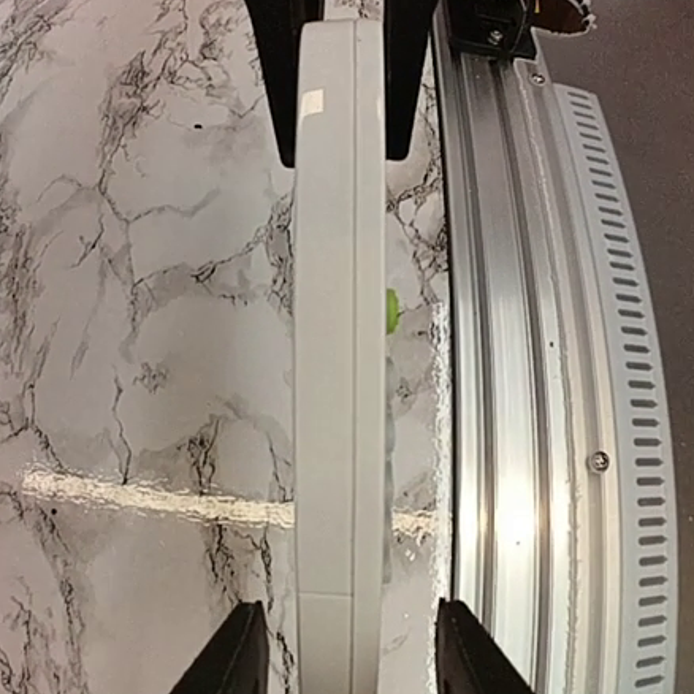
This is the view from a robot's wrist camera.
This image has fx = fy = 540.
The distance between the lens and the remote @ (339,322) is 0.08m.
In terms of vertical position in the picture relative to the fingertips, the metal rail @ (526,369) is further up.
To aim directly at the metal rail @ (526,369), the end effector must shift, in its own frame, down.
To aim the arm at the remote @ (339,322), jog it 0.00m left and 0.06m up.
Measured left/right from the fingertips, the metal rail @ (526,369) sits 0.09m right.
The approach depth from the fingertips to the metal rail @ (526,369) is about 0.17m.
